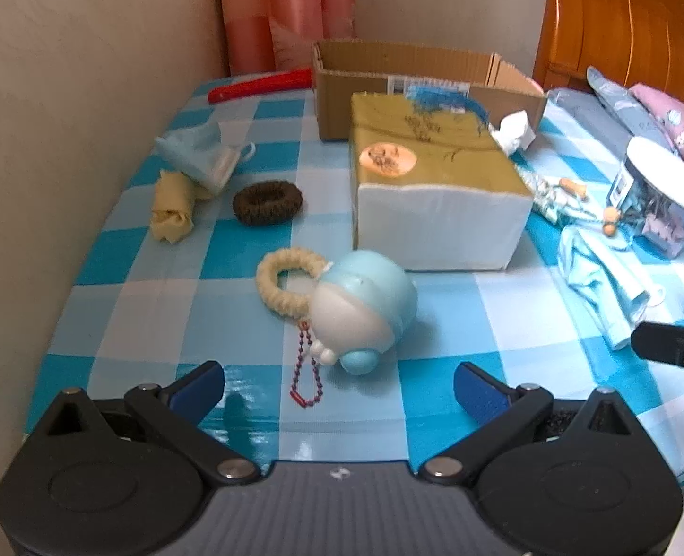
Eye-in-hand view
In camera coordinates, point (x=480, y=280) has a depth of 20.0 centimetres.
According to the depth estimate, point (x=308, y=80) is 40.1 centimetres from the camera.
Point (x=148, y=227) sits 23.5 centimetres from the camera.
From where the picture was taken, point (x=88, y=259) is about 21.5 centimetres away.
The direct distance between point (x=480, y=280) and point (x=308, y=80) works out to 34.8 centimetres.
